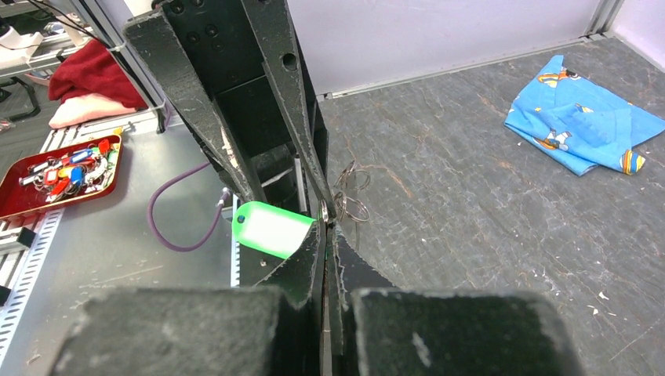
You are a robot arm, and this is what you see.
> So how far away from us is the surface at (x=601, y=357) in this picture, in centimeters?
38.4 cm
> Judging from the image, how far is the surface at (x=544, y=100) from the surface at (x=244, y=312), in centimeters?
73.1 cm
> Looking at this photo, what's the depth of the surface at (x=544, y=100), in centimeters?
61.8 cm
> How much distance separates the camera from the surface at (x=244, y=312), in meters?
0.032 m
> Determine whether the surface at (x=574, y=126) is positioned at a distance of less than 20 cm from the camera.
no
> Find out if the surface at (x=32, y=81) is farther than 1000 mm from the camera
yes
